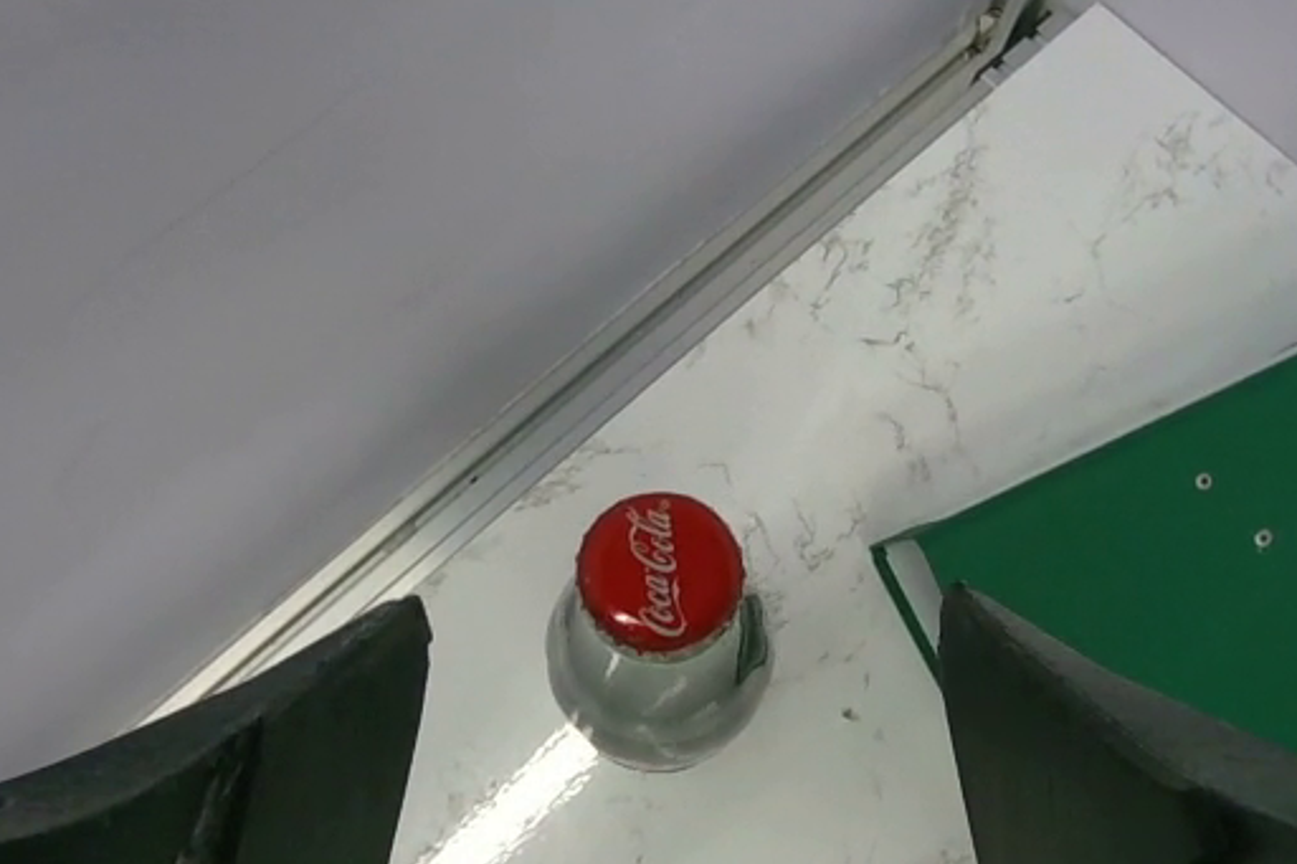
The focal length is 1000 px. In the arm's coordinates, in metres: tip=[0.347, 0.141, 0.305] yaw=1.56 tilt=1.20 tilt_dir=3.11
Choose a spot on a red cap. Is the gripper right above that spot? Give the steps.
Red cap: at (657, 616)
Going straight down, the gripper lands at: (676, 632)
Error right in the picture ≈ -0.003 m
Error up in the picture ≈ 0.002 m
Picture right, in the arm's axes = (cos(yaw), sin(yaw)) = (cos(1.56), sin(1.56)) = (0.011, 1.000)
Picture up, in the arm's axes = (-sin(yaw), cos(yaw)) = (-1.000, 0.011)
Move = error right * picture right + error up * picture up = -0.003 * (0.011, 1.000) + 0.002 * (-1.000, 0.011) = (-0.002, -0.003) m
Goal = tip + move = (0.347, 0.141) + (-0.002, -0.003) = (0.345, 0.138) m
Distance to move = sqrt((-0.002)^2 + (-0.003)^2) = 0.004 m
Lined up (within 0.02 m)? 0.004 < 0.02, so yes
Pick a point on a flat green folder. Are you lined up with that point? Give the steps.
Flat green folder: at (1234, 573)
Going straight down, the gripper lands at: (676, 632)
Error right in the picture ≈ 0.230 m
Error up in the picture ≈ 0.064 m
Picture right, in the arm's axes = (cos(yaw), sin(yaw)) = (cos(1.56), sin(1.56)) = (0.011, 1.000)
Picture up, in the arm's axes = (-sin(yaw), cos(yaw)) = (-1.000, 0.011)
Move = error right * picture right + error up * picture up = 0.230 * (0.011, 1.000) + 0.064 * (-1.000, 0.011) = (-0.061, 0.231) m
Goal = tip + move = (0.347, 0.141) + (-0.061, 0.231) = (0.286, 0.372) m
Distance to move = sqrt((-0.061)^2 + 0.231^2) = 0.239 m
Lined up (within 0.02 m)? 0.239 >= 0.02, so no
